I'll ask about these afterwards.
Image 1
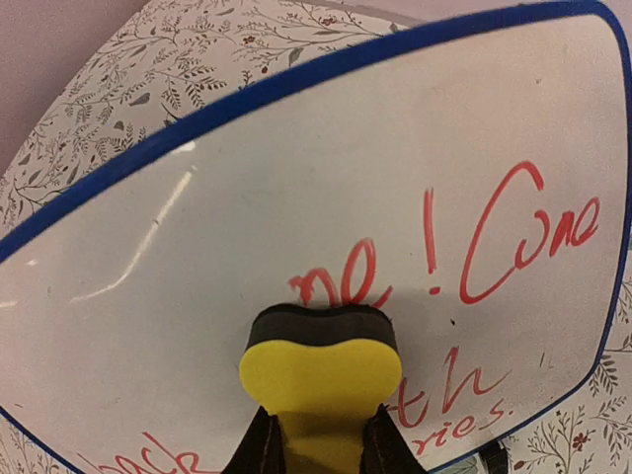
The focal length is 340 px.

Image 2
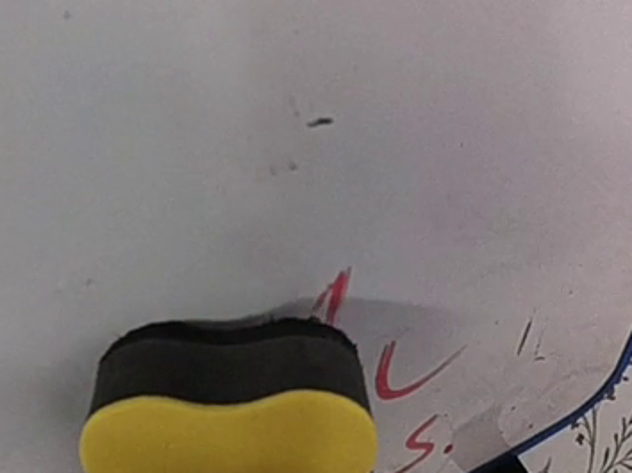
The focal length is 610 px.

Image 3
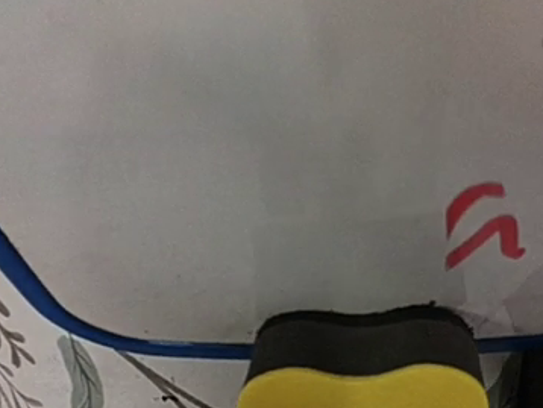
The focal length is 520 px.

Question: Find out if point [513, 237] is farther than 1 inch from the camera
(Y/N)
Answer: Y

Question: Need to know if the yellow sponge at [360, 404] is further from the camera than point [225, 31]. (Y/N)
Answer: Y

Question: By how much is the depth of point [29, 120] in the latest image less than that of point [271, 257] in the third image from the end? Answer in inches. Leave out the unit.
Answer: 1

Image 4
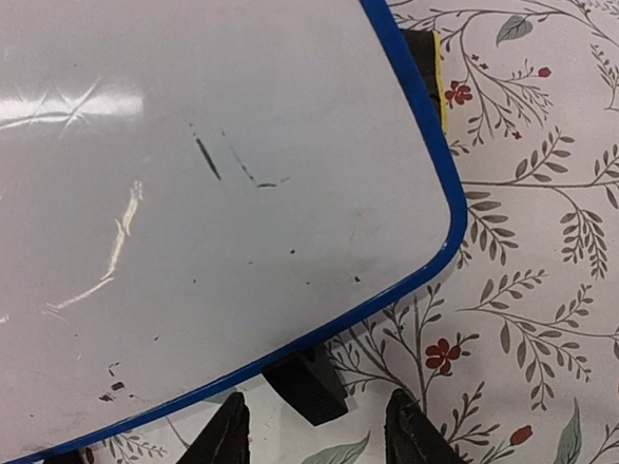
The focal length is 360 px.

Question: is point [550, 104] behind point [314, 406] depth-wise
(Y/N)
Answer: Y

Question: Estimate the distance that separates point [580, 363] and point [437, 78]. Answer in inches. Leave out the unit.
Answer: 5

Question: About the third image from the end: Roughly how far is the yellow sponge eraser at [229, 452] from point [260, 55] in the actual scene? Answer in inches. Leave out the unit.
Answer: 2

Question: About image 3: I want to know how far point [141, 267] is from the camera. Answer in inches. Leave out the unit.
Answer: 3

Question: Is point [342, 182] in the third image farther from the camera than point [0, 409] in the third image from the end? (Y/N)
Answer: N

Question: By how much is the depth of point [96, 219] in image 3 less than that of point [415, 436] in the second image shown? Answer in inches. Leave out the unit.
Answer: 3

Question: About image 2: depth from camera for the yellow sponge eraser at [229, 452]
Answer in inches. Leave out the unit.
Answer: 3

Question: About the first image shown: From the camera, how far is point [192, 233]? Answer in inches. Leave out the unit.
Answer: 3

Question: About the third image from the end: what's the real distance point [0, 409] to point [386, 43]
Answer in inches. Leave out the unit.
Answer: 3

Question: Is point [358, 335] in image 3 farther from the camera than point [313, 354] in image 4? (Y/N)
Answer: N

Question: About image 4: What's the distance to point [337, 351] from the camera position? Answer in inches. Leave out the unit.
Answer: 5

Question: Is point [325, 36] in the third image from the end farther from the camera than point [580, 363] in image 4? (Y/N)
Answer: N

